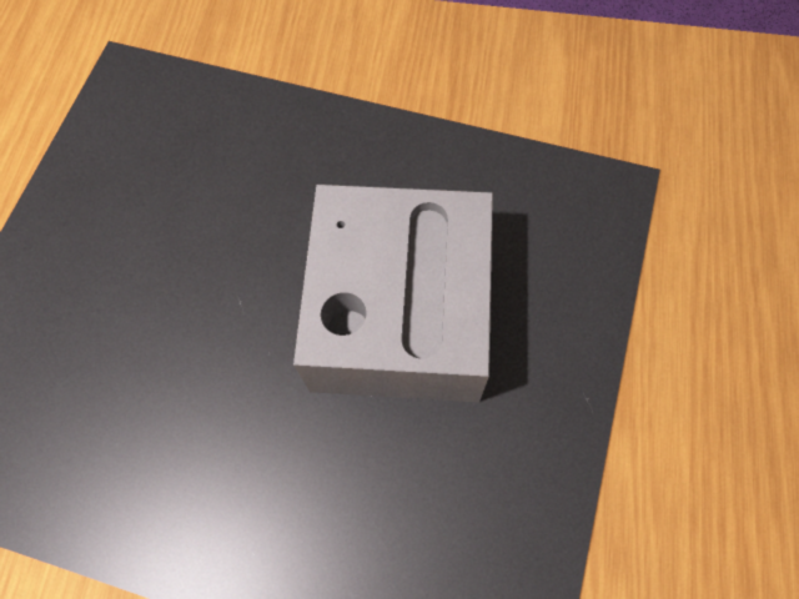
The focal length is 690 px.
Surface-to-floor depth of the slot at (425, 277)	9 mm
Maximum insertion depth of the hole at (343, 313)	28 mm
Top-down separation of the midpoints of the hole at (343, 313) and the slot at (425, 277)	48 mm
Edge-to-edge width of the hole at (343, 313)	24 mm
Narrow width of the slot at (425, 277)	21 mm
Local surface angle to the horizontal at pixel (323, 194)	0 degrees
